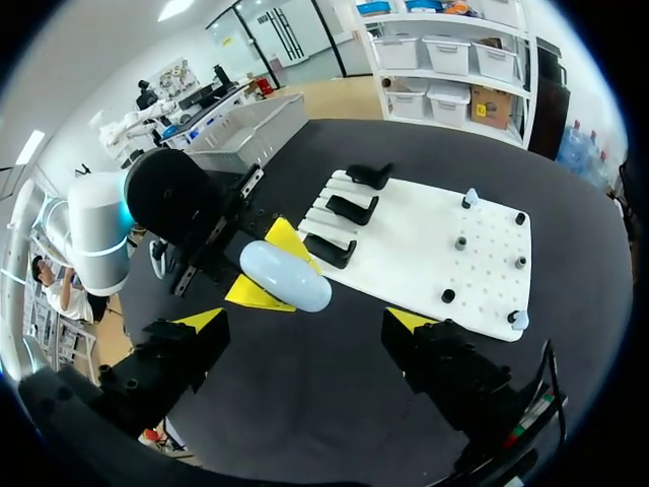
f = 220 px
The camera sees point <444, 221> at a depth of 211 mm.
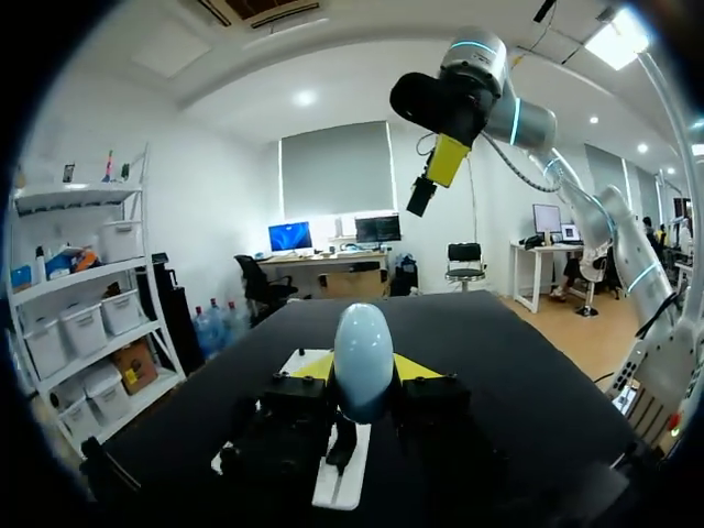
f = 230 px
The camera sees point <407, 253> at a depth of 2794 mm.
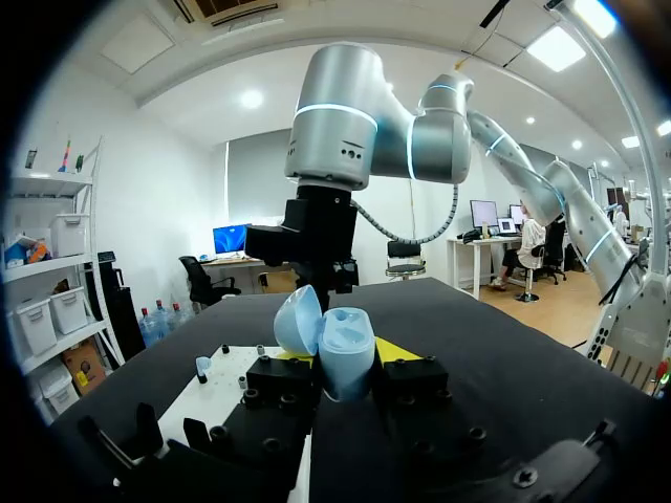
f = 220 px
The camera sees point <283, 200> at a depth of 2792 mm.
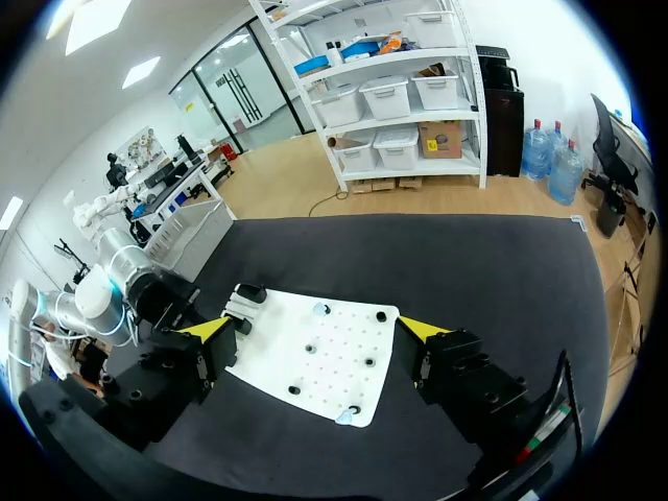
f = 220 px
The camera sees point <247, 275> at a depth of 427 mm.
